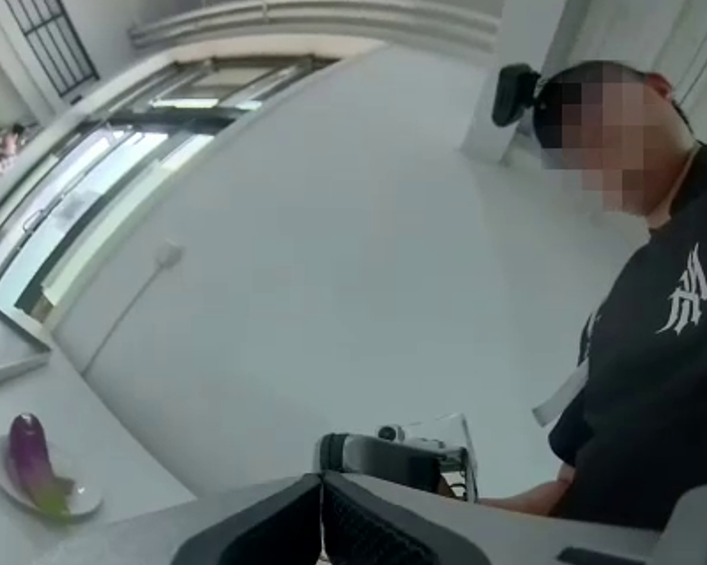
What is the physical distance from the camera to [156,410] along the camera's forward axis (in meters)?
0.553

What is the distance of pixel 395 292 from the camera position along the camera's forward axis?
0.829 m

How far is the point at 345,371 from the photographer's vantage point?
68.3 centimetres

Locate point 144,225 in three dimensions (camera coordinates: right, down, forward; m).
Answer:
(-0.843, -0.278, 0.916)

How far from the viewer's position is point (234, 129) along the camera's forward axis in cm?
130.2

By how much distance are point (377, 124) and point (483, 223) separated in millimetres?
775

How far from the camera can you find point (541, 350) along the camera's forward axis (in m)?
0.769

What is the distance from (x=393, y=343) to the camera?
2.426 feet

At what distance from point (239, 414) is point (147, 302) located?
1.675ft

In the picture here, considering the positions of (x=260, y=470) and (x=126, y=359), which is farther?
(x=126, y=359)

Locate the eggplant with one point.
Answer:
(29,449)

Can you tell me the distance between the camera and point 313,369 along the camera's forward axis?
0.681 m

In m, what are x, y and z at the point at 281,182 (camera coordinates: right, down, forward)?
(-0.284, -0.422, 1.081)

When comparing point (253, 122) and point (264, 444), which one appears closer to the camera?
point (264, 444)

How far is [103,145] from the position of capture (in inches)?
78.09

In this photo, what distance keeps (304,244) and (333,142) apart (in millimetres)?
648

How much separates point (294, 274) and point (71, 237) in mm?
1649

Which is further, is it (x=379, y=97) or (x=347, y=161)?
(x=379, y=97)
